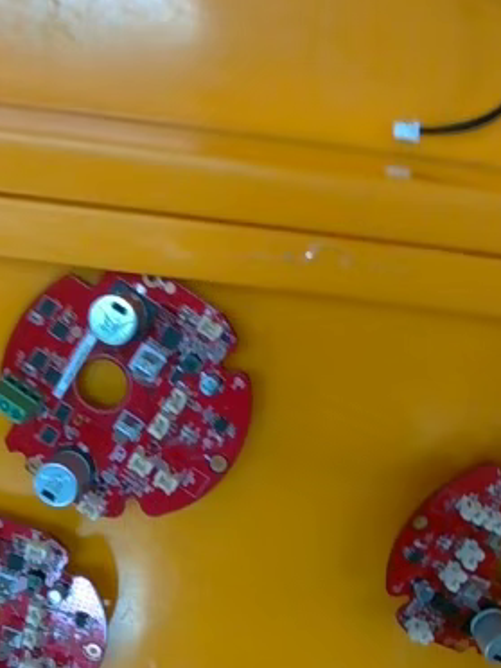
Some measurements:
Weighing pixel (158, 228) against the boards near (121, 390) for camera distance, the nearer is pixel (158, 228).
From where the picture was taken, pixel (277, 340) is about 25.3 cm away.
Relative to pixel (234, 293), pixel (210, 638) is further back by 4.3 cm.
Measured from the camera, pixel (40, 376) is 25.2 cm away.
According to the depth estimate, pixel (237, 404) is 24.6 cm from the camera.
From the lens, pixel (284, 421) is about 26.2 cm away.
